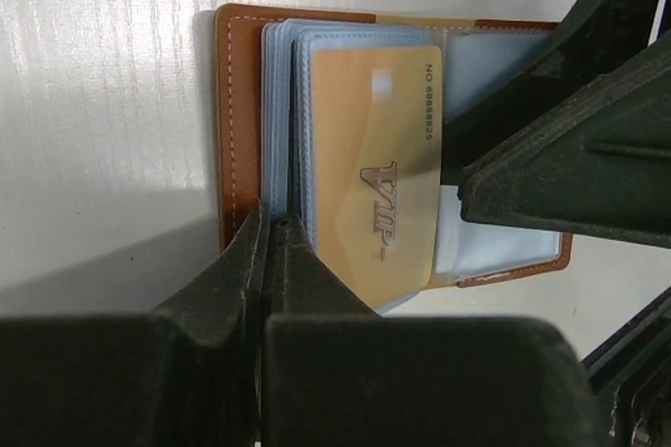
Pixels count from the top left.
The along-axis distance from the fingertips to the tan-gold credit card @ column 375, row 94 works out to 3.5 centimetres.
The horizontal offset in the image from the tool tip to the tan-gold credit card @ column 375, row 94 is 2.9 centimetres right.
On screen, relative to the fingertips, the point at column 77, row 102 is higher.
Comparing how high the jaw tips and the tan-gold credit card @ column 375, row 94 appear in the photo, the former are lower.
